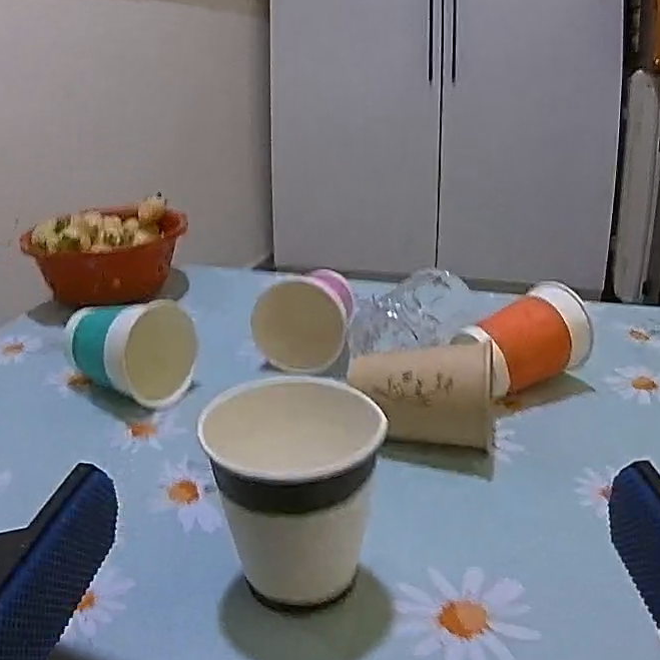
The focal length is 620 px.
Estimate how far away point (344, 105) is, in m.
1.724
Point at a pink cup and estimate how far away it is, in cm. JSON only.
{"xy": [299, 319], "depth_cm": 47.2}
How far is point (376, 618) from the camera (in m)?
0.254
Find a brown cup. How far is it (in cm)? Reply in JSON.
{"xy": [426, 400], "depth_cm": 35.8}
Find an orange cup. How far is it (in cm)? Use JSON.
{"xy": [534, 334], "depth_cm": 42.5}
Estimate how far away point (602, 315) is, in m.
0.586
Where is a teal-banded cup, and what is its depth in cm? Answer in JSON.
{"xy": [135, 348], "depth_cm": 40.0}
